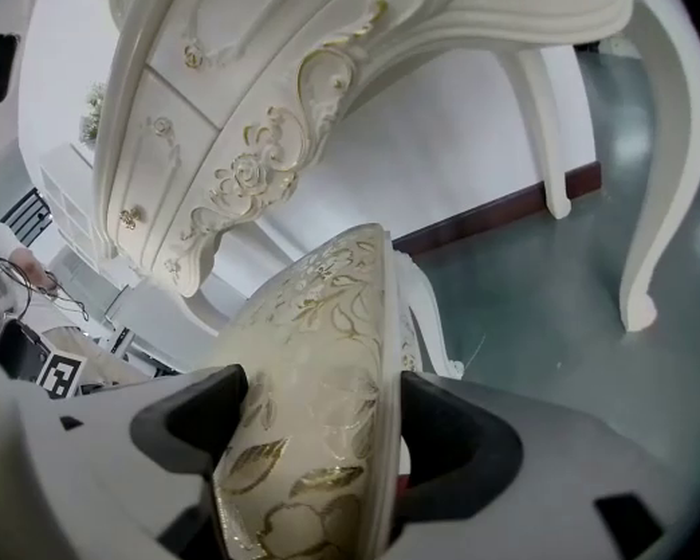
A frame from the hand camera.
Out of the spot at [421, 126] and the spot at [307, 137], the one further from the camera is the spot at [421, 126].
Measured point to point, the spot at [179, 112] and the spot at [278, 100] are ten centimetres apart.
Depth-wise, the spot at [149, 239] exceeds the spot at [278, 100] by ten centimetres.
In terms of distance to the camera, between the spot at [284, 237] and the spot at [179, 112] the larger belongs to the spot at [284, 237].
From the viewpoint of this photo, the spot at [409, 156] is fifty-one centimetres away.
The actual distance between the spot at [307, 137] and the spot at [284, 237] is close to seventy-two centimetres.
